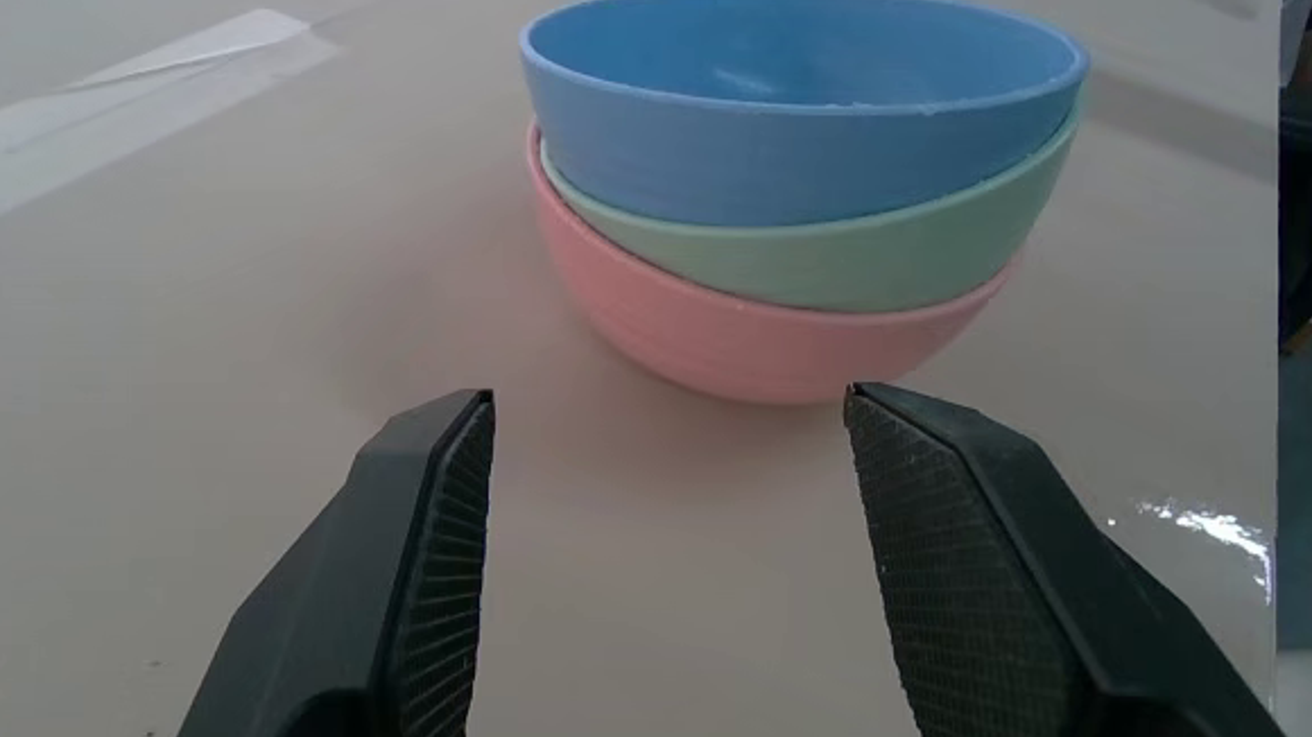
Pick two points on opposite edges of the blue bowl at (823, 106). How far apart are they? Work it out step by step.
Physical span: about 12.3 cm
Edges: (534, 106), (1073, 106)
Span in pixels = 1073 - 534 = 539 px
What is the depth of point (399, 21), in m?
0.43
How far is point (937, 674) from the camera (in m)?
0.08
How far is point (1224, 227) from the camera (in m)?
0.35
